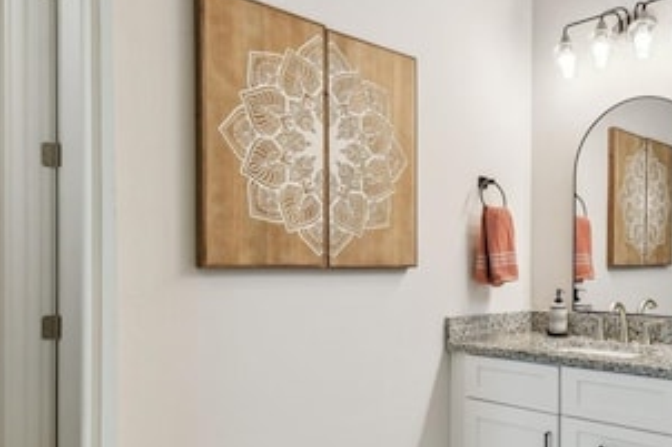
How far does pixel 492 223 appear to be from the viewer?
261 cm

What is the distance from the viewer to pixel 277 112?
2.08 meters

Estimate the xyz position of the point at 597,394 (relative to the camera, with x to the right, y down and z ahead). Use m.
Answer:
(0.87, 0.57, 1.97)

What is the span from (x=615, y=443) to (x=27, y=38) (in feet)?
8.28

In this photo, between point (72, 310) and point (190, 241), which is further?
point (72, 310)

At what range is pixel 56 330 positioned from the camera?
2.67 m

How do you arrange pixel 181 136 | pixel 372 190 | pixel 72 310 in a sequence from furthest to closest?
pixel 72 310, pixel 372 190, pixel 181 136

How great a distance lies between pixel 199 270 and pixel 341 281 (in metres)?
0.51

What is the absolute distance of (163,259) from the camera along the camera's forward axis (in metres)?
1.89

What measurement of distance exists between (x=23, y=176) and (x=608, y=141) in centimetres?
229

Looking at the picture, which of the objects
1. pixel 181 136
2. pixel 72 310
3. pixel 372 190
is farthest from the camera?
pixel 72 310

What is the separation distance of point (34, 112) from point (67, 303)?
714 millimetres

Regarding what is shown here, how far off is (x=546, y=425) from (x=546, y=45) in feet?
5.79

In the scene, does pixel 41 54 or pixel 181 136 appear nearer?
pixel 181 136

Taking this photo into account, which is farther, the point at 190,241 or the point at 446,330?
the point at 446,330

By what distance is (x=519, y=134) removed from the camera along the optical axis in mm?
2887

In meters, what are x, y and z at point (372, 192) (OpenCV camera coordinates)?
(0.15, -0.11, 2.30)

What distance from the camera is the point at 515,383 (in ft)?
7.42

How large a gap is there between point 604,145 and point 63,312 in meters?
2.27

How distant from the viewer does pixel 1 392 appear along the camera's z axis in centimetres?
259

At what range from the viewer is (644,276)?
247cm

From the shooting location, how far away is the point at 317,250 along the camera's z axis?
216cm

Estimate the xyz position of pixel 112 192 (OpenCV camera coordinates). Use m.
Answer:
(-0.55, -0.07, 1.82)
